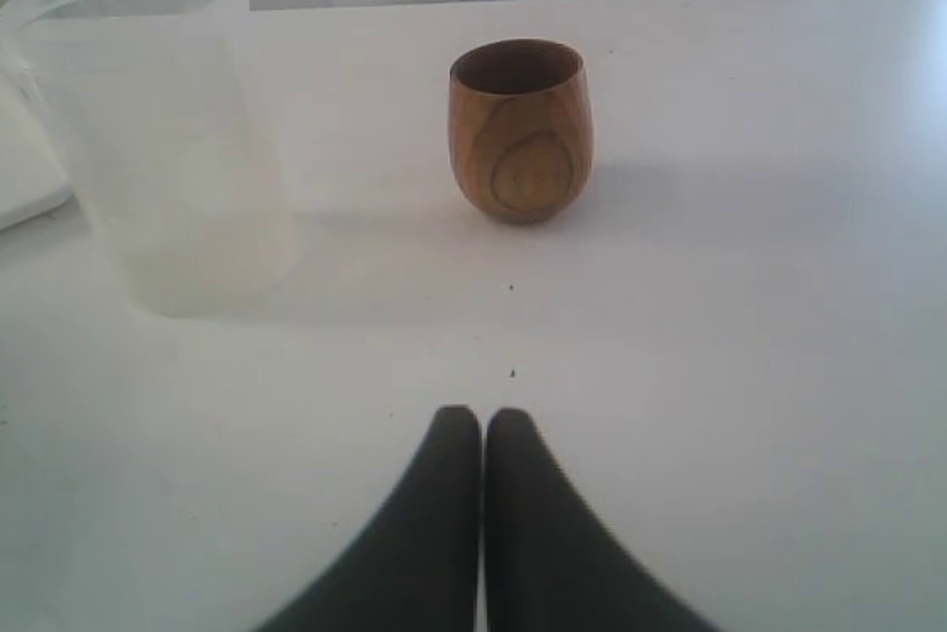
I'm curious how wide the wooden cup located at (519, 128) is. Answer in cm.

7.7 centimeters

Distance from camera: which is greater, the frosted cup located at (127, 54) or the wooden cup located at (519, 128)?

The wooden cup

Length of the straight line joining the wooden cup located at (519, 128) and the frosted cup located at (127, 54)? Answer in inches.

7.2 inches

